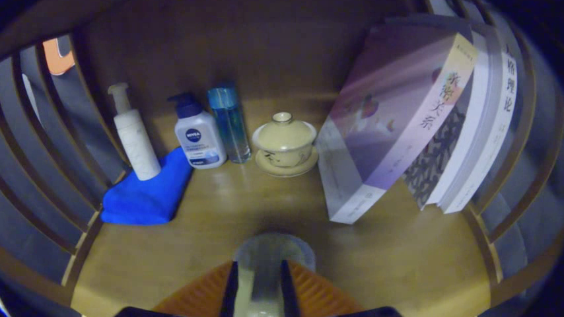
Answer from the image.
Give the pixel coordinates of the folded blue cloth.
x=146, y=195
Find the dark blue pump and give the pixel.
x=196, y=137
